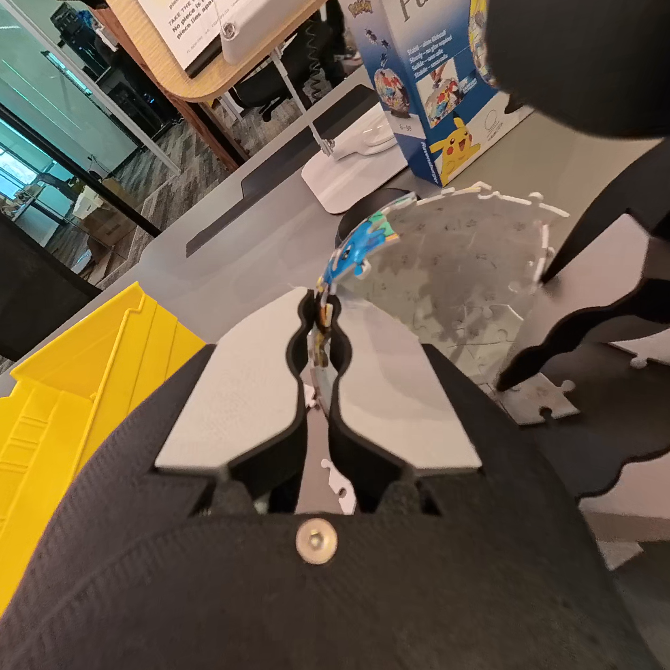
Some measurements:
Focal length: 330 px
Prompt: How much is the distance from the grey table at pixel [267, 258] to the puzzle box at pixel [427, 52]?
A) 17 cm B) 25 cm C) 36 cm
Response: B

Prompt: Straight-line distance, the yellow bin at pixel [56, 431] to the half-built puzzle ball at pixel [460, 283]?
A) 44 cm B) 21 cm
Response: A

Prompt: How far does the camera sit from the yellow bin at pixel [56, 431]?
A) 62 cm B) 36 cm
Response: B

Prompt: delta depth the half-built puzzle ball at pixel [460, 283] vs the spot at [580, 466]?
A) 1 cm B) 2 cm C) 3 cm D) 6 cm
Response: C

